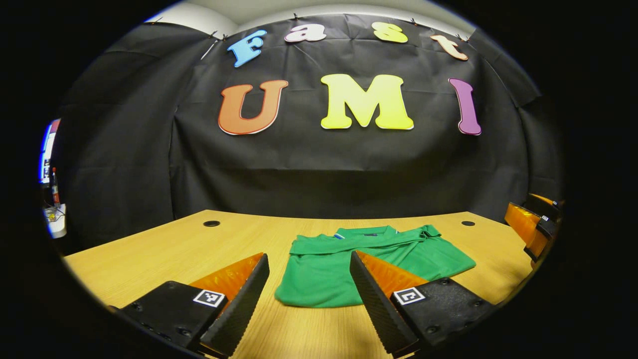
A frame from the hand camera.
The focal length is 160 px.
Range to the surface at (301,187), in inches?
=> Depth: 21.1 inches.
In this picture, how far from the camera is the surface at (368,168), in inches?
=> Depth: 20.3 inches.
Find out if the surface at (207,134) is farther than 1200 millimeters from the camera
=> nope
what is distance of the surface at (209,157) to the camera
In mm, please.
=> Close to 548 millimeters.
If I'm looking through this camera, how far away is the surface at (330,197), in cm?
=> The surface at (330,197) sits about 53.3 centimeters away.
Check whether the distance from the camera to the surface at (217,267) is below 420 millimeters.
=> yep
